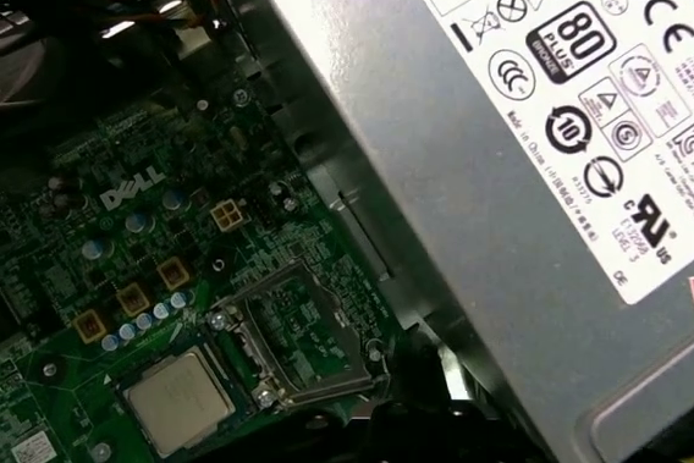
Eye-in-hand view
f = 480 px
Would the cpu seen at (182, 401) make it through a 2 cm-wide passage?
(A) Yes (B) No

(B)

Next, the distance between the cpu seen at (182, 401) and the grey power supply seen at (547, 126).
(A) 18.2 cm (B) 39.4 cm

(A)

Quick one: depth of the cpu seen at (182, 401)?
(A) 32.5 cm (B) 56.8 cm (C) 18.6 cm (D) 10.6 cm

(C)

